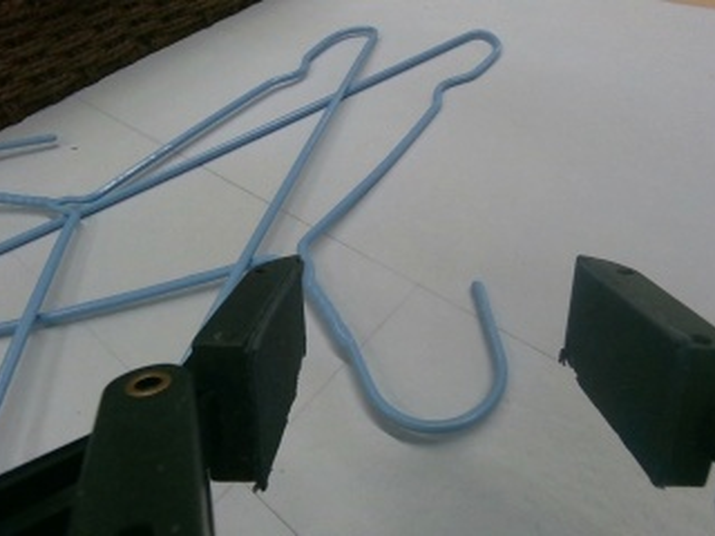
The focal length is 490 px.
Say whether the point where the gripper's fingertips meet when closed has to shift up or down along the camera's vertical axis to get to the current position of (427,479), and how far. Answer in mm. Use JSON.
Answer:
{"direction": "down", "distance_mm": 56}

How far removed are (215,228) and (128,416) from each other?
17.3 centimetres

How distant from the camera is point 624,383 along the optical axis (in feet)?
0.255

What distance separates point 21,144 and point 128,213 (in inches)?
4.03

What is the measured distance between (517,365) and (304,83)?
22.4 centimetres

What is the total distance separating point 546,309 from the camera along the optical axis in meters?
0.174

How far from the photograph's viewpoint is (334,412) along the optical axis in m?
0.161

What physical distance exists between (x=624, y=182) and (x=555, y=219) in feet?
0.138

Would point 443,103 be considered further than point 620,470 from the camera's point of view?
Yes

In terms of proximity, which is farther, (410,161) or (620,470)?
(410,161)

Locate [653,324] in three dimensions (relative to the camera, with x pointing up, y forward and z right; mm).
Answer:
(-9, 70, 45)

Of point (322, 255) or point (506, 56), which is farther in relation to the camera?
point (506, 56)

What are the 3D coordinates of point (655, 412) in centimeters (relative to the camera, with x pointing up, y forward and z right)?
(-2.2, 7.0, 4.5)

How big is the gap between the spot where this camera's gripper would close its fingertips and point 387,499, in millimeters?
68

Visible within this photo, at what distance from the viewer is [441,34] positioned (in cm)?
32.7

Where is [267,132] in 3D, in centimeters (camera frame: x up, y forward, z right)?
(7.5, 27.4, -5.0)

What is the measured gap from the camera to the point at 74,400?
0.585 ft

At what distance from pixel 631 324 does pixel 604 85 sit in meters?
0.238

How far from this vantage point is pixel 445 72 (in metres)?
0.293

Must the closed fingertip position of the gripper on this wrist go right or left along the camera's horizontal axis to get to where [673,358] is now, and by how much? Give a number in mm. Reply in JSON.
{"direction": "right", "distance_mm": 28}

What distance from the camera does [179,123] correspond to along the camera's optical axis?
293 millimetres

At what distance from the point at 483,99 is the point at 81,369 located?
0.233 m

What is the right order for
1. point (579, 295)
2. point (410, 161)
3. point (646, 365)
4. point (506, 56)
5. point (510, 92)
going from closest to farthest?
point (646, 365), point (579, 295), point (410, 161), point (510, 92), point (506, 56)

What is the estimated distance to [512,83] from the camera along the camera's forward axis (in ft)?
0.906

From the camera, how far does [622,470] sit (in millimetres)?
135

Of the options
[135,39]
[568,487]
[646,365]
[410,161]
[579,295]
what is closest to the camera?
[646,365]

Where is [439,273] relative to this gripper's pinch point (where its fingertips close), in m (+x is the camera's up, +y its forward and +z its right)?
(0.004, 0.081, 0.016)
